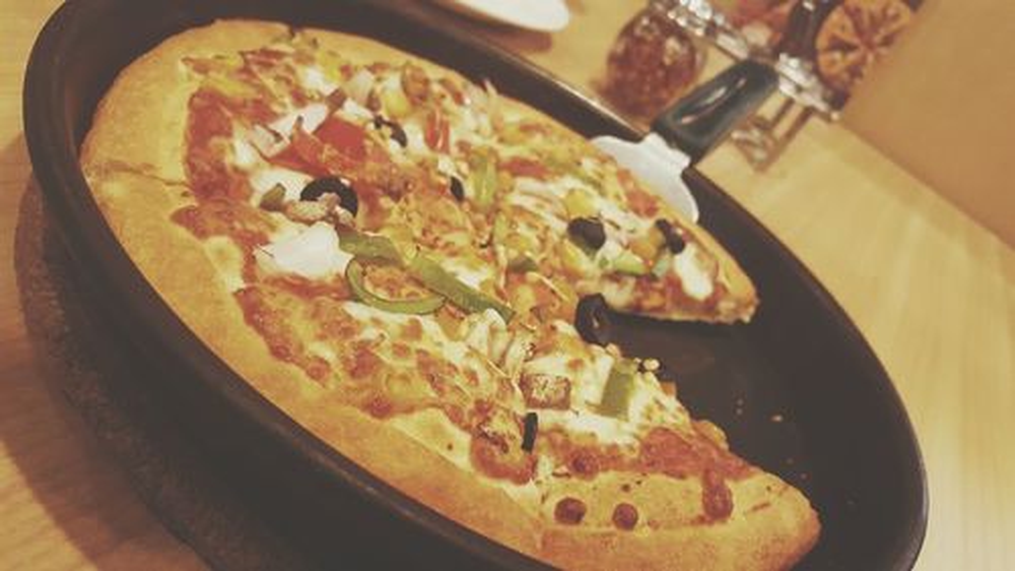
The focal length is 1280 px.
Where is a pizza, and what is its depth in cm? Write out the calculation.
Location: (435, 289)
Endpoints: (124, 70), (806, 551)
Size in pixels = √((806 − 124)² + (551 − 70)²) = 835 px
Actual size ≈ 28.2 cm
Distance = focal length × actual size ÷ size in pixels = 1280 × 28.2 ÷ 835 = 43.2 cm
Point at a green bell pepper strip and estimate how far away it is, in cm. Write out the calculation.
Location: (455, 287)
Endpoints: (409, 263), (510, 318)
Size in pixels = √((510 − 409)² + (318 − 263)²) = 115 px
Actual size ≈ 3.9 cm
Distance = focal length × actual size ÷ size in pixels = 1280 × 3.9 ÷ 115 = 43.4 cm
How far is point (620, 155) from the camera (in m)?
0.57
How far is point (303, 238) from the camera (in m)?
0.41
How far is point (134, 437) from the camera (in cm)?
35.6
